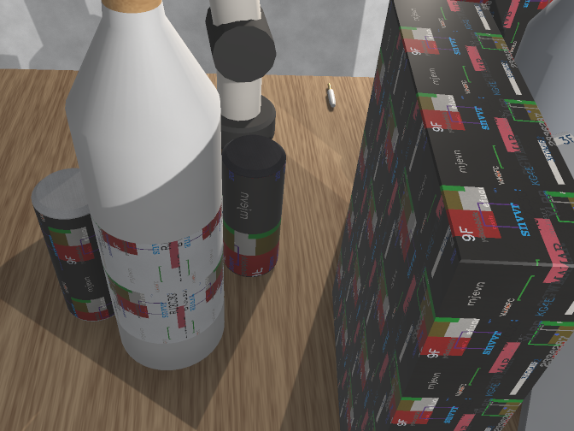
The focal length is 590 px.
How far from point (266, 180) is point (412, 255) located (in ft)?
0.735

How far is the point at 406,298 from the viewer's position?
0.272 meters

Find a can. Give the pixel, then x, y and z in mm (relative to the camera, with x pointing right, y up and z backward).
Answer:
[73,244], at (-157, -21, -440)

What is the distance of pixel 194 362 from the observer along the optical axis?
0.489 m

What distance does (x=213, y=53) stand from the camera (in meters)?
0.594

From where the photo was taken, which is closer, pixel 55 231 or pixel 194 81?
pixel 194 81

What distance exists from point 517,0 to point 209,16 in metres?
0.309

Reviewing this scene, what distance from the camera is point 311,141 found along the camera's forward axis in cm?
71.1

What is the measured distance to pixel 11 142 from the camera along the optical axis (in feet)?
2.205

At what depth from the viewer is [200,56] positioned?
40.03 inches

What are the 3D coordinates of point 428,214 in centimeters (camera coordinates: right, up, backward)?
(5.9, 0.1, -24.2)

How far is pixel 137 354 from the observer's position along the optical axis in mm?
480

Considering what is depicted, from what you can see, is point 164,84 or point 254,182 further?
point 254,182

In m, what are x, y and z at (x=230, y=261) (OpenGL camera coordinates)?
(-0.053, -0.043, -0.549)

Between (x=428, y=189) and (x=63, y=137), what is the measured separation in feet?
1.793

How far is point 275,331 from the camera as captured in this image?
51.8 cm

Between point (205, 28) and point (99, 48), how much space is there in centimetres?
70.7

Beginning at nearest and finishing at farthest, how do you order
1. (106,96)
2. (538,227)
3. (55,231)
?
(538,227)
(106,96)
(55,231)
